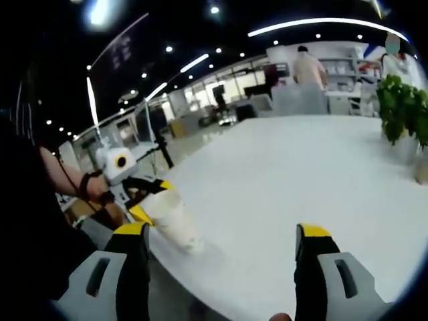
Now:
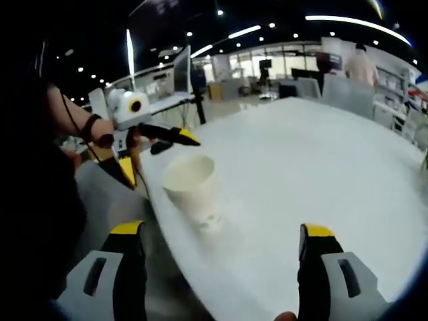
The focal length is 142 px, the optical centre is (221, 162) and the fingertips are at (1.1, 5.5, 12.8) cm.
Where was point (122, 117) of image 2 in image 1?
[111, 173]
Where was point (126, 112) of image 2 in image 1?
[114, 169]
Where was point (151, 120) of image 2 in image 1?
[136, 173]
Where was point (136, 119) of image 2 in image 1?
[124, 173]
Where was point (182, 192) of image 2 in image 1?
[164, 217]
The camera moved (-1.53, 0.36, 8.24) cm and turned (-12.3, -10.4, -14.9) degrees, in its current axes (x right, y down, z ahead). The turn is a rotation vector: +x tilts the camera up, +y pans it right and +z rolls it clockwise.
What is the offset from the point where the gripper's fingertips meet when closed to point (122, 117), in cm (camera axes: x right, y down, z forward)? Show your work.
In image 1: (111, 173)
Lens distortion: too large to triangulate
Depth by eye ≈ 20.3 cm
Right of the camera ≈ -18.1 cm
Down from the camera ≈ -8.3 cm
From the fingertips = (right, down, depth) - fingertips = (-18.1, -8.3, 20.3) - (1.1, 5.5, 12.8) = (-19.2, -13.8, 7.5) cm
Between the fingers? no
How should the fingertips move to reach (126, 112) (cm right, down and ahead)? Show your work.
In image 1: (114, 169)
Lens distortion: too large to triangulate
Depth by eye ≈ 20.6 cm
Right of the camera ≈ -17.3 cm
Down from the camera ≈ -9.2 cm
From the fingertips = (right, down, depth) - fingertips = (-17.3, -9.2, 20.6) - (1.1, 5.5, 12.8) = (-18.4, -14.7, 7.8) cm
Between the fingers? no
